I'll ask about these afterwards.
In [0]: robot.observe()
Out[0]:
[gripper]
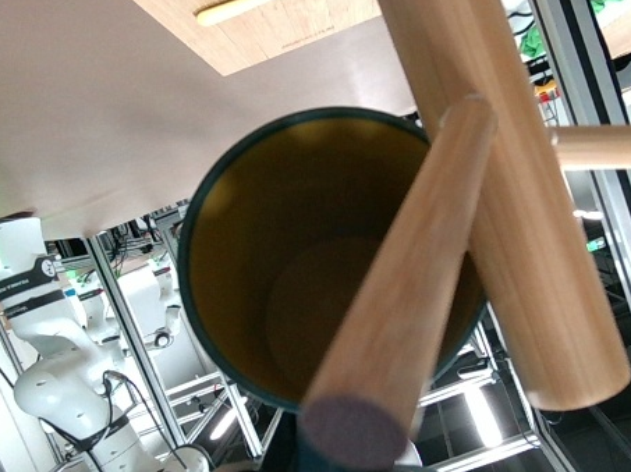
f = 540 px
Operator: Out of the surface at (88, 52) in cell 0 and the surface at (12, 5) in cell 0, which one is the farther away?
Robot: The surface at (88, 52) in cell 0
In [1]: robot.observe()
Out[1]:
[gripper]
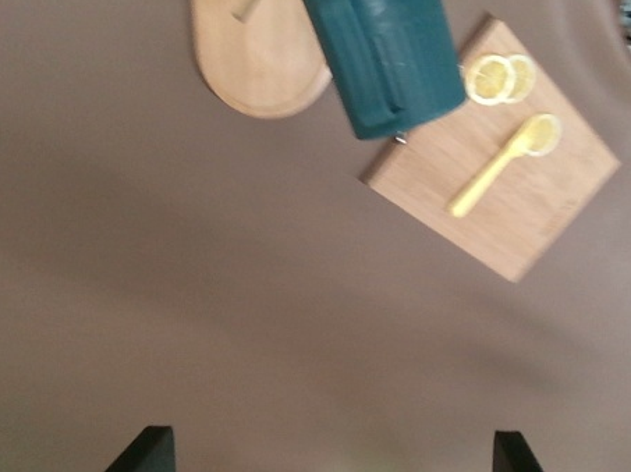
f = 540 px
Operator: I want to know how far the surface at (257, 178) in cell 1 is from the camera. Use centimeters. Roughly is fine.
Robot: 61 cm
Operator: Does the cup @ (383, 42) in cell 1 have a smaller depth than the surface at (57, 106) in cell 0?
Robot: Yes
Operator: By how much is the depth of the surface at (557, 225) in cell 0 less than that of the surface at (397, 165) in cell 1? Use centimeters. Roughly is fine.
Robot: 54 cm
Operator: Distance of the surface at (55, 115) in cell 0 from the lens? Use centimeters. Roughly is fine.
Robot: 68 cm
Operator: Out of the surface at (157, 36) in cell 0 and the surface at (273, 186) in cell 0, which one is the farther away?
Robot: The surface at (157, 36) in cell 0
